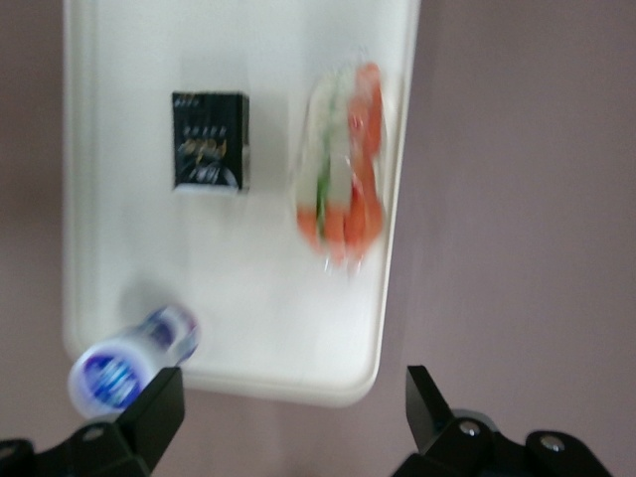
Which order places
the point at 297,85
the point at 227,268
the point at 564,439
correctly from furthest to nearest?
the point at 227,268
the point at 297,85
the point at 564,439

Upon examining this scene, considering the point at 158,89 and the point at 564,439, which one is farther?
the point at 158,89

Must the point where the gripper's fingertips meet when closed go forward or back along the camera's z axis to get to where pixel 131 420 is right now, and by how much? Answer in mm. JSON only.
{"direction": "back", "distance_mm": 49}

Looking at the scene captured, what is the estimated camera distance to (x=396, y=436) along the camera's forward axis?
1.075 ft

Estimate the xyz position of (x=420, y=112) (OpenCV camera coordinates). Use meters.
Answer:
(0.075, -0.097, 0.292)

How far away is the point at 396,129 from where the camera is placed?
0.963 ft

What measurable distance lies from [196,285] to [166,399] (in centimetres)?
20.4

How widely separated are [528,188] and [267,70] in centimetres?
22.0

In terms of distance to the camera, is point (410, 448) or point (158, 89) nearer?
point (158, 89)

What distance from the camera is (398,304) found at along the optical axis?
12.30 inches

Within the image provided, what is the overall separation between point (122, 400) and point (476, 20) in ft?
1.19

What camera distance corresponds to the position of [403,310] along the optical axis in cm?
31.3

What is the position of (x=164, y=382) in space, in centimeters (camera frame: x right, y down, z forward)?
(-5.3, 4.8, 12.7)

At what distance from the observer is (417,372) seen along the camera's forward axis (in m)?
0.13

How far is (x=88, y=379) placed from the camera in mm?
247

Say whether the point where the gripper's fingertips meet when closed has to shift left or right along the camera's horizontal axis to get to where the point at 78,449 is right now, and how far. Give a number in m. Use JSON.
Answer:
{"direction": "left", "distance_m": 0.049}

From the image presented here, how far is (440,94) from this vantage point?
0.29 m

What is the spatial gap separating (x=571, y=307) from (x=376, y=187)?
183mm

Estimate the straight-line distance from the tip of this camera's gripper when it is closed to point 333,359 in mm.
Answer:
175

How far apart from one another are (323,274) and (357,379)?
94 mm

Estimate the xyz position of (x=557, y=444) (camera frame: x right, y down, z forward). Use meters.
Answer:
(0.054, 0.047, 0.086)

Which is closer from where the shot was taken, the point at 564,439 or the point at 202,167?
the point at 564,439

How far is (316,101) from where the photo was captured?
28.8cm

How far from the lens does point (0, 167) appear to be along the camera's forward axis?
32.2 cm

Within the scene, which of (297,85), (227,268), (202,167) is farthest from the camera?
(227,268)

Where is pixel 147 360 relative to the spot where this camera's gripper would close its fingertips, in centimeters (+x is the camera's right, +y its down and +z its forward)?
(-10.5, 2.6, 9.5)

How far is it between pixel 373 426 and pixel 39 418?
30.7cm
